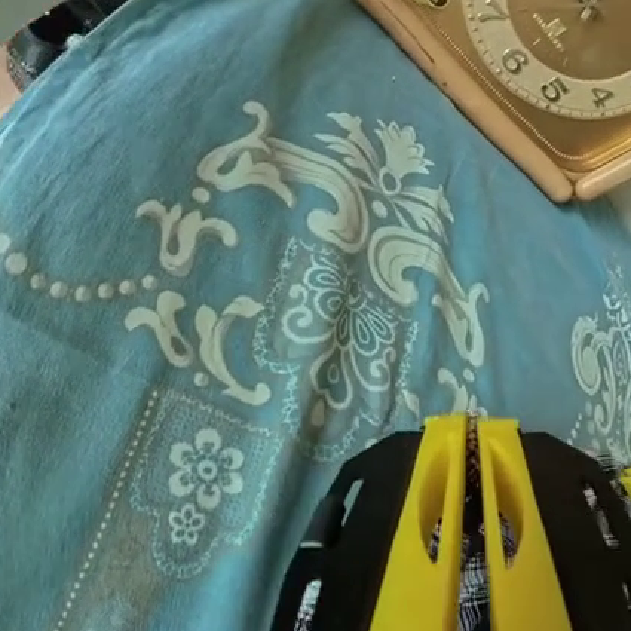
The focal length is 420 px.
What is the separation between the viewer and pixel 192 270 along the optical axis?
0.247 meters

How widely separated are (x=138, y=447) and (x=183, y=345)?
0.190 ft

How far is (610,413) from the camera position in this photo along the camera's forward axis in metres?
0.422

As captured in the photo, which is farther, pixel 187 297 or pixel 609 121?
pixel 609 121

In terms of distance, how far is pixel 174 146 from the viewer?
0.871 ft

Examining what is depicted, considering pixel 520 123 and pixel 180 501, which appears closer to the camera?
pixel 180 501

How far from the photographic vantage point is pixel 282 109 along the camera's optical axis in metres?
0.315

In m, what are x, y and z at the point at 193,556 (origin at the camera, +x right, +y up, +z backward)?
(-0.070, -0.114, -0.191)

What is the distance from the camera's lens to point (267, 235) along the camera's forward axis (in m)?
0.278

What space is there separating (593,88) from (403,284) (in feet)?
1.242

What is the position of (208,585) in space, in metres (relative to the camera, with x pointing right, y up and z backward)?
(-0.065, -0.130, -0.187)

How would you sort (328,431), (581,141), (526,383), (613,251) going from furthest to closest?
(613,251)
(581,141)
(526,383)
(328,431)

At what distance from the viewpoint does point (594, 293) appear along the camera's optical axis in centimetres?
48.1

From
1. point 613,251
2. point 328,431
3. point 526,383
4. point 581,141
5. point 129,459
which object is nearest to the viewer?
point 129,459

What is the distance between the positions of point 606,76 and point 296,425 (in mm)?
528

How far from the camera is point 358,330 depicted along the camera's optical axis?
0.939ft

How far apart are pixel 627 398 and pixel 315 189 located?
49.0 centimetres

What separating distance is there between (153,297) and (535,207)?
0.433 metres

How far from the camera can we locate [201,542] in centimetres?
19.6

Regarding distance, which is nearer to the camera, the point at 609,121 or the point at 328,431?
the point at 328,431

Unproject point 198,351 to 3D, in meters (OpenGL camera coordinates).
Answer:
(-0.065, -0.017, -0.234)

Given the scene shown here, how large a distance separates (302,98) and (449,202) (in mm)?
160

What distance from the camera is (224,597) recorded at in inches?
7.34
